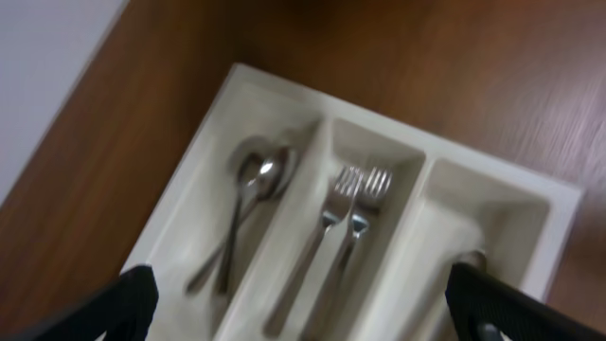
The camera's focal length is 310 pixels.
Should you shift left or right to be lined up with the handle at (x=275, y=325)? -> left
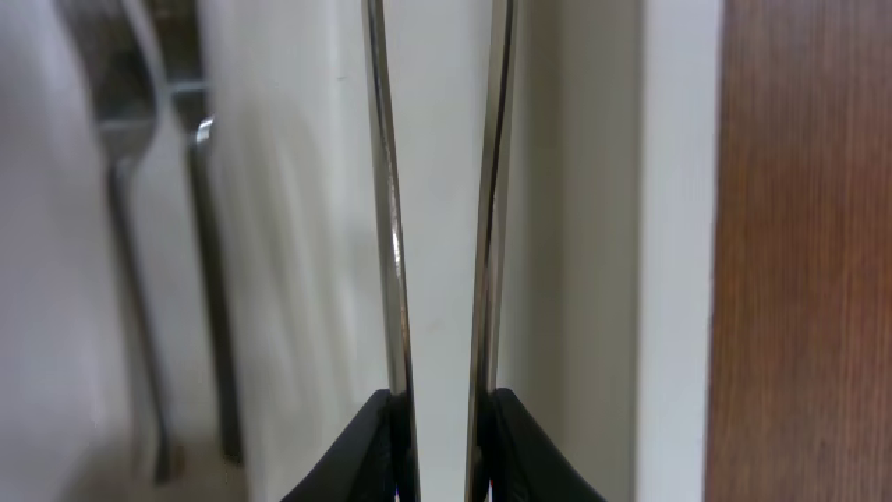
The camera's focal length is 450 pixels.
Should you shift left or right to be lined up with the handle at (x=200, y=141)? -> left
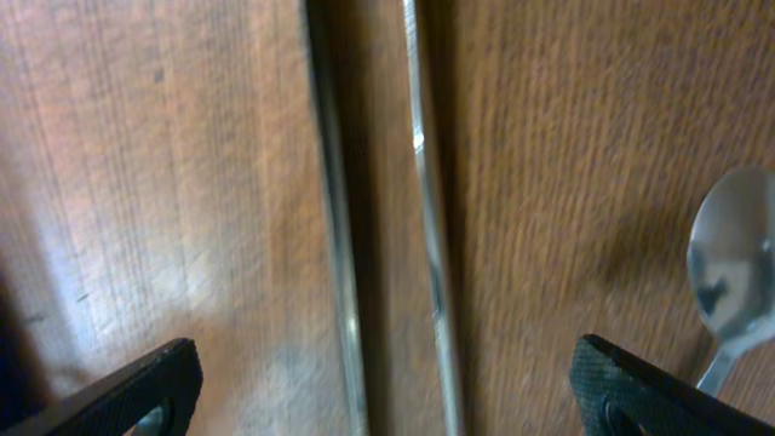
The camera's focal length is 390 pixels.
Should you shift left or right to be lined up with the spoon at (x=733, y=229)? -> right
